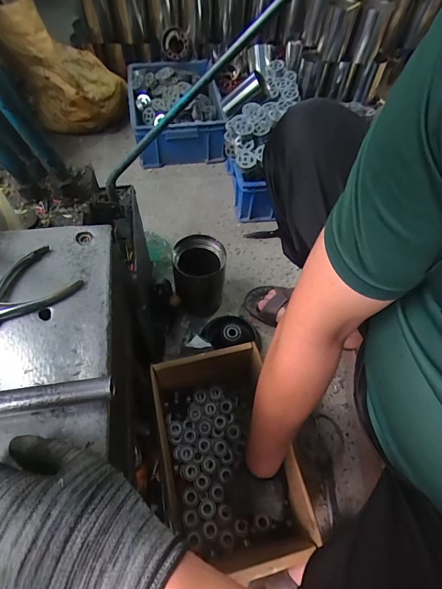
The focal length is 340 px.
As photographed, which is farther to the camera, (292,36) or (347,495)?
(292,36)

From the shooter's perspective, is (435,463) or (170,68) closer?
(435,463)

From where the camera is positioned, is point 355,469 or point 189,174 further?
point 189,174

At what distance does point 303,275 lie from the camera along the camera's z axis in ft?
1.186

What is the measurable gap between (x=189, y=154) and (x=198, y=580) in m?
1.142

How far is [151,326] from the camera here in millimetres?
787

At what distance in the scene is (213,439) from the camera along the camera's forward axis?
66.9 centimetres

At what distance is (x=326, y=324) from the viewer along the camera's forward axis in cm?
35.0

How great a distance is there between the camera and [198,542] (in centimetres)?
59.0

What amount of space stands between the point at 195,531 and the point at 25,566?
49.3cm

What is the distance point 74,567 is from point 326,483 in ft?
1.963

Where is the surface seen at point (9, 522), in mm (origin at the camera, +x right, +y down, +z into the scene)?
(-117, 127, 189)

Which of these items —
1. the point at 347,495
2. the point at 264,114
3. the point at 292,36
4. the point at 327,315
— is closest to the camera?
the point at 327,315

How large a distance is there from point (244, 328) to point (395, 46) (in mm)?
1416

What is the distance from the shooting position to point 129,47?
1.430 m

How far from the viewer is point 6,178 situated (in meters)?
0.573

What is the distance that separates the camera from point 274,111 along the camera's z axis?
936 mm

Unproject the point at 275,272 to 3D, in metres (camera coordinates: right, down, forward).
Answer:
(0.152, -0.060, 0.944)

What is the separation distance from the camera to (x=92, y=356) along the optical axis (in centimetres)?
32.2

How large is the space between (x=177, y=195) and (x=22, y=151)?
0.612 metres

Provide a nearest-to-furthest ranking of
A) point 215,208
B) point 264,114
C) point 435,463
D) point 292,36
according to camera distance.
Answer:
1. point 435,463
2. point 264,114
3. point 215,208
4. point 292,36

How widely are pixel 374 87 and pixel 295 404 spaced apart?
4.017 ft

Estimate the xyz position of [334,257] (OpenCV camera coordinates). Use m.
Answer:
(0.106, -0.034, 0.318)
